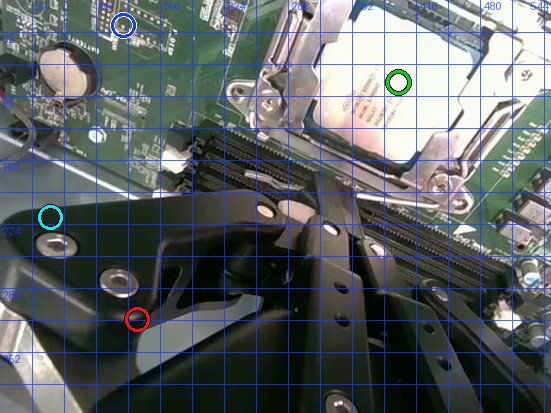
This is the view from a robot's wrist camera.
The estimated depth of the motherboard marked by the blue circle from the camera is 0.164 m.
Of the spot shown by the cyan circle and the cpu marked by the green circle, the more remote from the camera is the cpu marked by the green circle.
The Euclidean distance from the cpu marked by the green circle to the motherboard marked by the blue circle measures 0.101 m.
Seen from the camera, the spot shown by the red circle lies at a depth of 0.068 m.
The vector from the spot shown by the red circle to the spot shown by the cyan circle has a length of 0.025 m.
